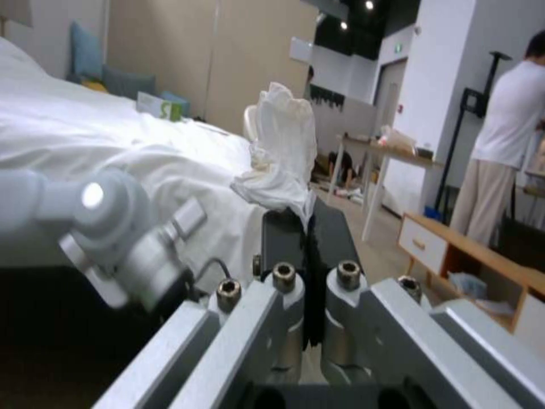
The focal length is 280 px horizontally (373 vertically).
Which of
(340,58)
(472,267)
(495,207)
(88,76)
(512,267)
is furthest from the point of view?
(340,58)

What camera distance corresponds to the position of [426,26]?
14.458 feet

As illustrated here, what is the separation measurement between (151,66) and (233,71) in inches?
44.73

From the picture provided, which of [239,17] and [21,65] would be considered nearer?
[21,65]

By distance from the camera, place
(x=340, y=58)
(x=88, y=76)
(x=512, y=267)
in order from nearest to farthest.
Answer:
(x=512, y=267) < (x=88, y=76) < (x=340, y=58)

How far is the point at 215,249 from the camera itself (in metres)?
0.63

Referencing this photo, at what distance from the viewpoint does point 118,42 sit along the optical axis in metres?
3.76

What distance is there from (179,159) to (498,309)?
72.35 inches

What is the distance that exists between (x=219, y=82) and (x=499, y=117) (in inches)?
126.04

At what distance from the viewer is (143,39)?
12.294ft

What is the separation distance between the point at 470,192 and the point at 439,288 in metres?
0.75

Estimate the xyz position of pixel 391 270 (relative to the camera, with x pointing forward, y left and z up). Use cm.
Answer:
(227.7, -98.1, -41.2)

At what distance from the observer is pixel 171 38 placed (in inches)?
148.53

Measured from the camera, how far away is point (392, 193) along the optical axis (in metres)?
4.60

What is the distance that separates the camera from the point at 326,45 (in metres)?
6.22

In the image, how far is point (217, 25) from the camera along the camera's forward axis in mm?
3754

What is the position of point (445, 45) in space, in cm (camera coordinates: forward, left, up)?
(396.2, -249.7, 170.8)

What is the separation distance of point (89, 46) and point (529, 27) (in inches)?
224.74

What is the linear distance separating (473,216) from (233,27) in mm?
3270

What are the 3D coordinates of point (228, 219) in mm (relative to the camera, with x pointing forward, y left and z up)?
(634, 100, -27)

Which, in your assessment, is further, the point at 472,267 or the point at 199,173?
the point at 472,267

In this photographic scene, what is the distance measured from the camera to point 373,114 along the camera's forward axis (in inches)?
231.21
